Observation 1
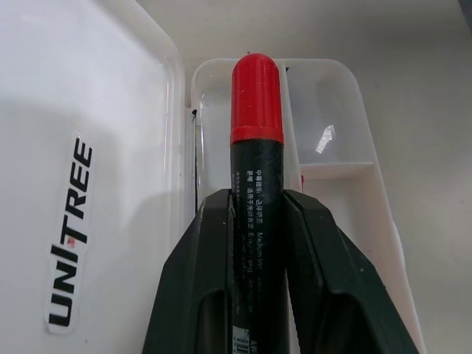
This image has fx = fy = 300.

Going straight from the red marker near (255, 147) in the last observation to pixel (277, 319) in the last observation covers 49 mm.
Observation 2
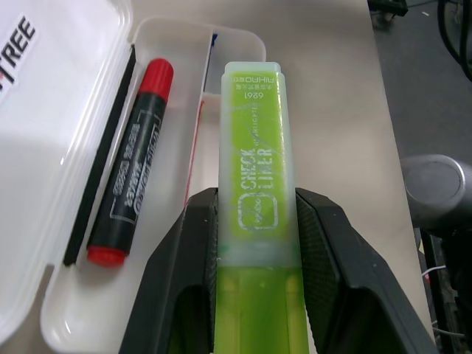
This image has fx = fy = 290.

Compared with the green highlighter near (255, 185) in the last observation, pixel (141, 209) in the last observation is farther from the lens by 60 mm.
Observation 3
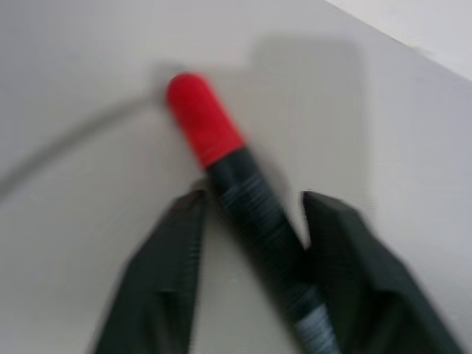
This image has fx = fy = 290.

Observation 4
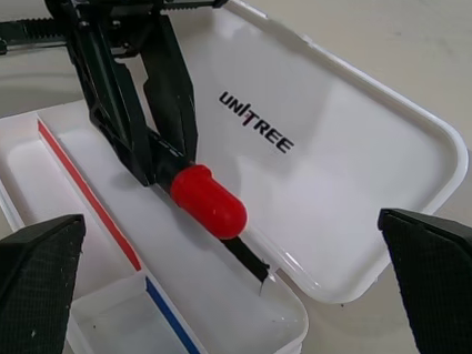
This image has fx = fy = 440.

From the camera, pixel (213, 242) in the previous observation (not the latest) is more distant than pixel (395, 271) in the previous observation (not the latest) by 27 mm.
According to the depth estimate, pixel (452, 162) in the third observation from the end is 361 mm from the camera.
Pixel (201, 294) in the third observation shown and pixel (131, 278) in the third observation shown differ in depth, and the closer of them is pixel (131, 278) in the third observation shown.
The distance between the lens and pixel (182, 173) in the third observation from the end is 160 mm.
